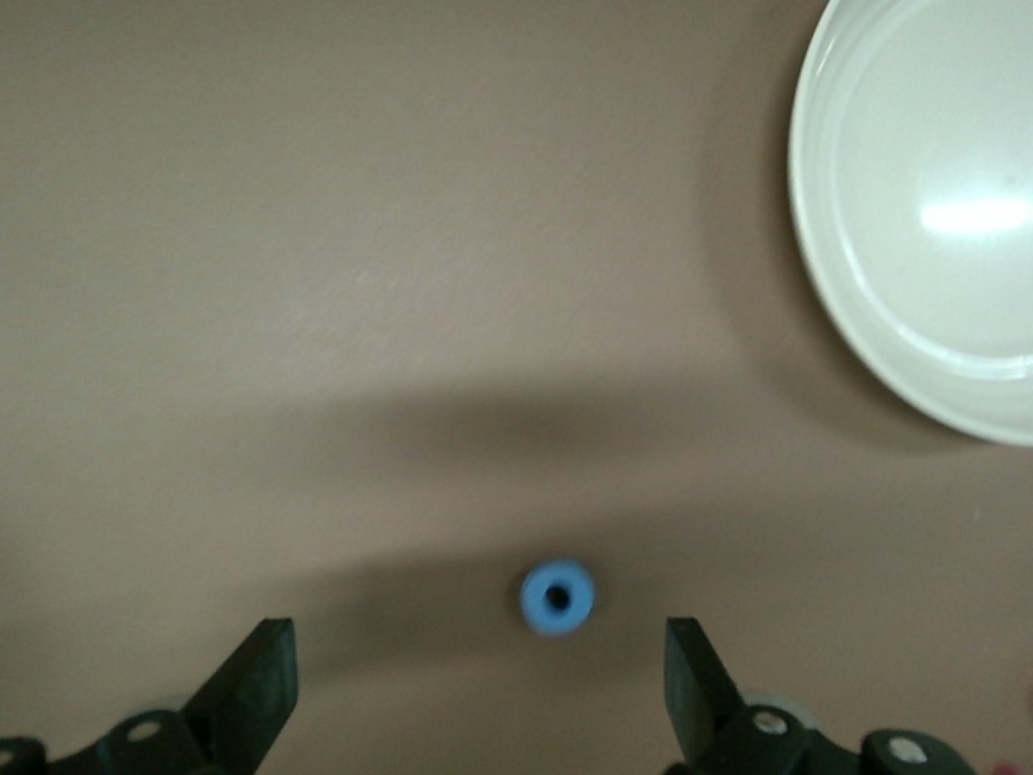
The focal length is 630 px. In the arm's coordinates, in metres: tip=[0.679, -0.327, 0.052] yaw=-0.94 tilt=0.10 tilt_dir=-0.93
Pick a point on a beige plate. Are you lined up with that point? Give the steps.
Beige plate: at (840, 244)
Going straight down, the gripper lands at: (475, 551)
Error right in the picture ≈ 0.134 m
Error up in the picture ≈ 0.109 m
Picture right, in the arm's axes = (cos(yaw), sin(yaw)) = (cos(-0.94), sin(-0.94)) = (0.590, -0.808)
Picture up, in the arm's axes = (-sin(yaw), cos(yaw)) = (0.808, 0.590)
Move = error right * picture right + error up * picture up = 0.134 * (0.590, -0.808) + 0.109 * (0.808, 0.590) = (0.167, -0.044) m
Target = tip + move = (0.679, -0.327) + (0.167, -0.044) = (0.846, -0.371) m
Distance to move = sqrt(0.167^2 + (-0.044)^2) = 0.173 m
Lined up (within 0.02 m)? 0.173 >= 0.02, so no
